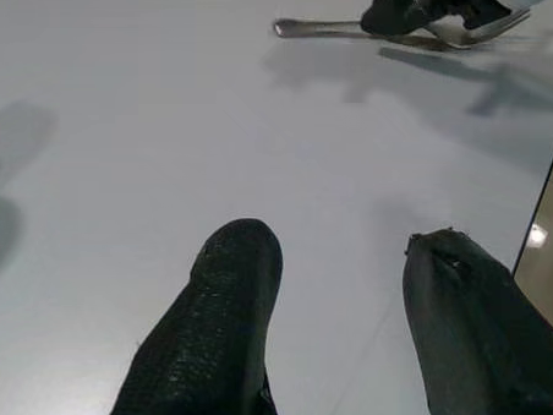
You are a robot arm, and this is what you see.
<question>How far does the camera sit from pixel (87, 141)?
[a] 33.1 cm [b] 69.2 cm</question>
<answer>a</answer>
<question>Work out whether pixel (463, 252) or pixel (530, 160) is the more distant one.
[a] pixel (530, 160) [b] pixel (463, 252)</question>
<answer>a</answer>
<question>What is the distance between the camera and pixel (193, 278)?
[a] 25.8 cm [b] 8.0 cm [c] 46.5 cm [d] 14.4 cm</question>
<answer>b</answer>
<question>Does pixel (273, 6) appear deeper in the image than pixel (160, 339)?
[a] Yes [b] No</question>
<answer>a</answer>
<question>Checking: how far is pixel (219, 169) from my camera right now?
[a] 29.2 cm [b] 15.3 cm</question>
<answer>a</answer>
